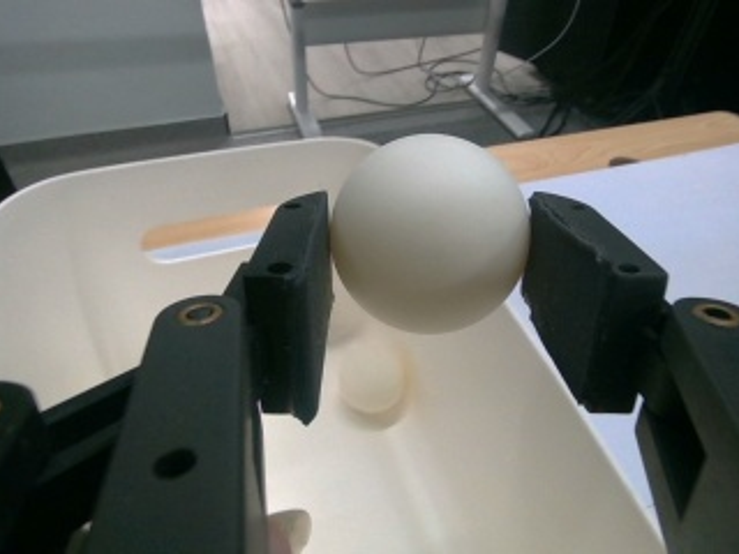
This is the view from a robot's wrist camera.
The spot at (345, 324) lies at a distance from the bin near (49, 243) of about 17.6 cm.
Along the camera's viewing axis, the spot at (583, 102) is 195.7 cm out.
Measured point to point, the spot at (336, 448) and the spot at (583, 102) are 204.5 cm apart.
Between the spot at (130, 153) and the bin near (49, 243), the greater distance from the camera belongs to the spot at (130, 153).
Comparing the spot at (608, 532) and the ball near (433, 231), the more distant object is the spot at (608, 532).
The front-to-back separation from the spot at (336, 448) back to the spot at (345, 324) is 5.3 cm.
